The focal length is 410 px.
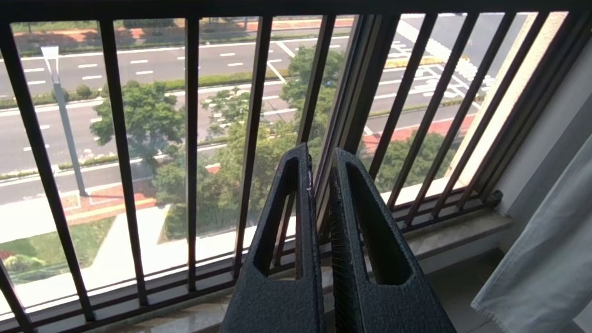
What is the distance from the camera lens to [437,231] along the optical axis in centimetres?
153.3

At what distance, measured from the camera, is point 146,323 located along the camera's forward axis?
1.085m

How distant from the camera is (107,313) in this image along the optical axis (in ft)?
3.349

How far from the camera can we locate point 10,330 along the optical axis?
92.6 centimetres

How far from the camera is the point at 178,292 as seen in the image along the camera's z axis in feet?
3.621

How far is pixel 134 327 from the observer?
1072 millimetres
